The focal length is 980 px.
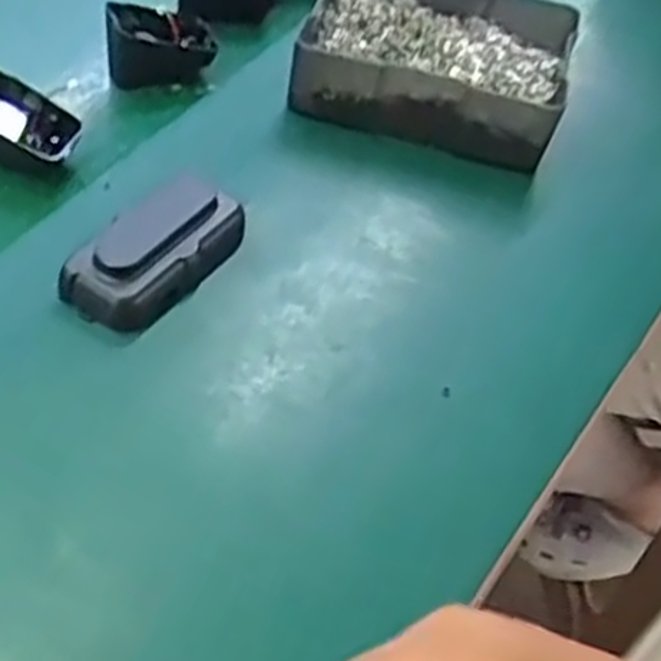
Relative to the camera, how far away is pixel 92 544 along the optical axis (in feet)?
1.335

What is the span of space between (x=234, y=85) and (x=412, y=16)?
12.1 centimetres

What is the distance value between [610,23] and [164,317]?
1.408ft

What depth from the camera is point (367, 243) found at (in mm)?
558

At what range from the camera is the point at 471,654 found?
21.4cm

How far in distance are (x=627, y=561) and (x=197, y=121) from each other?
0.718m

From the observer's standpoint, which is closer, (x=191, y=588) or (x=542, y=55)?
(x=191, y=588)

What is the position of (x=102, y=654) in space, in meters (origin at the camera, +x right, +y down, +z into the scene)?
(-0.092, 0.132, 0.378)

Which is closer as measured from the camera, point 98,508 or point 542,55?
point 98,508

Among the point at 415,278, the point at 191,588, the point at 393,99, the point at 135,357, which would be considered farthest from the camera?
the point at 393,99

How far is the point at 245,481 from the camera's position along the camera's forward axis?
0.448 m

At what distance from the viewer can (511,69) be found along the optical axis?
0.641 meters

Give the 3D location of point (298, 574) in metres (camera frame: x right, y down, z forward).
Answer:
(-0.014, 0.109, 0.428)

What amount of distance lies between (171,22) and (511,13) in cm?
21.7

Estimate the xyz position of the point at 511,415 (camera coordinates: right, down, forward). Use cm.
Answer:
(8.8, 4.3, 49.5)

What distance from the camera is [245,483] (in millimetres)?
447

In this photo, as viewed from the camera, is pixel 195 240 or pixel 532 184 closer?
pixel 195 240

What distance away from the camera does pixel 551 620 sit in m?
1.110

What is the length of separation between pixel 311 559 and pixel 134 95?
337 mm

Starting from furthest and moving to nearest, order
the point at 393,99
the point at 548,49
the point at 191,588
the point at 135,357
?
the point at 548,49, the point at 393,99, the point at 135,357, the point at 191,588

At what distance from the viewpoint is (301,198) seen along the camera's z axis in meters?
0.579

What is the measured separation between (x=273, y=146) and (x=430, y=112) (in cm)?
9.5

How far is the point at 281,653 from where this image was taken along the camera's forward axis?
404mm
